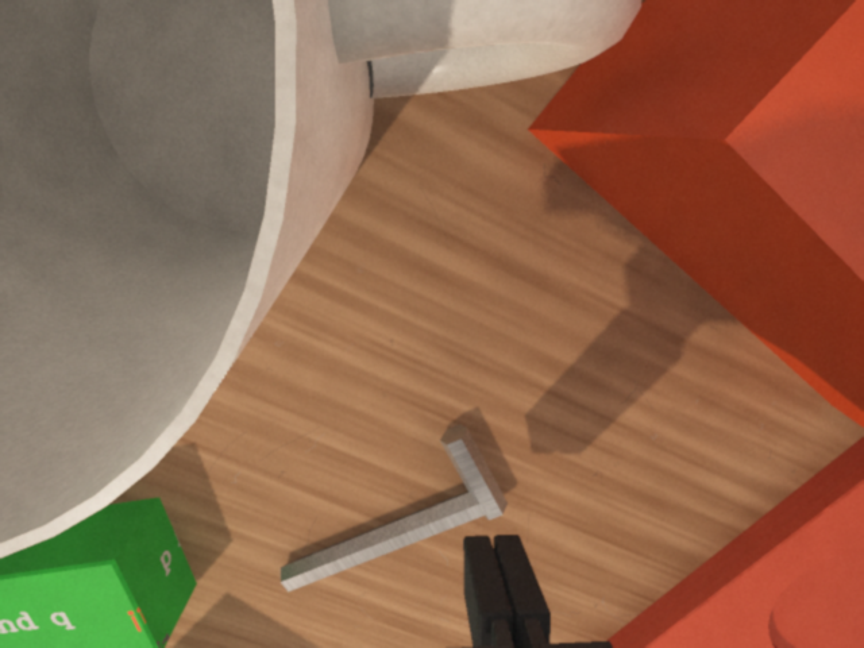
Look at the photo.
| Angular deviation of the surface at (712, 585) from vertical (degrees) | 1 deg |
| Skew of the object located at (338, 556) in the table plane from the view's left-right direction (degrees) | 26 deg |
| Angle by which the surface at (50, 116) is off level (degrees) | 86 deg |
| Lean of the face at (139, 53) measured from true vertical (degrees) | 90 deg |
